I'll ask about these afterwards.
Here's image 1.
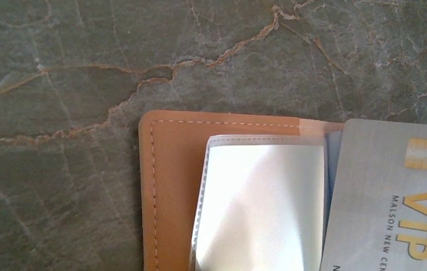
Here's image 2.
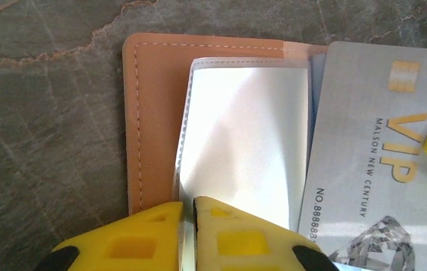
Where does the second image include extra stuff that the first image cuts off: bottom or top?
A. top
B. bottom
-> B.
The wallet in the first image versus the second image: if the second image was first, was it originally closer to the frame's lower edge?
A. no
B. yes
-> A.
